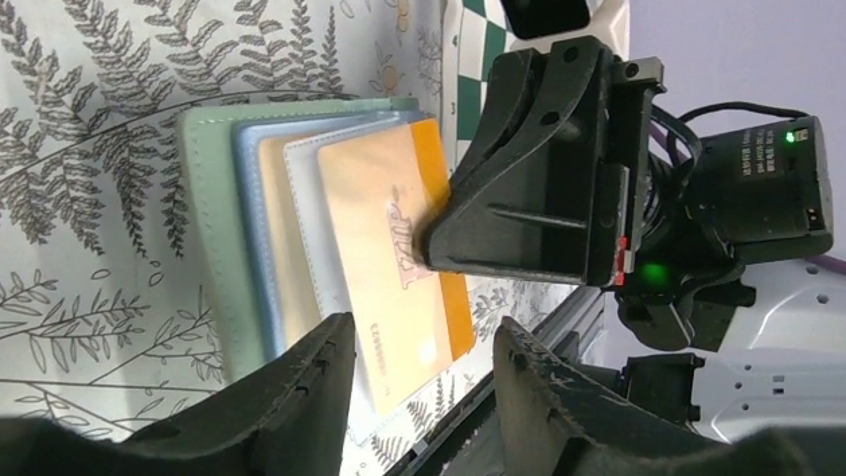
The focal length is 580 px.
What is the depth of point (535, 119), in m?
0.23
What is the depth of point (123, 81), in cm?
14.9
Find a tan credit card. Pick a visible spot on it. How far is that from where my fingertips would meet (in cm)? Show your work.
Where the fingertips would meet: pixel (420, 326), depth ≈ 14.9 cm
Tan credit card: pixel (385, 167), depth ≈ 17.9 cm
Forward = object depth − fingertip depth = 17.9 − 14.9 = 3.0 cm
Right of the fingertips ≈ -1.1 cm
Down from the fingertips ≈ -4.5 cm
Total distance = √(forward² + right² + down²) = √(3.0² + (-1.1)² + (-4.5)²) = 5.5 cm
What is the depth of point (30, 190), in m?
0.13
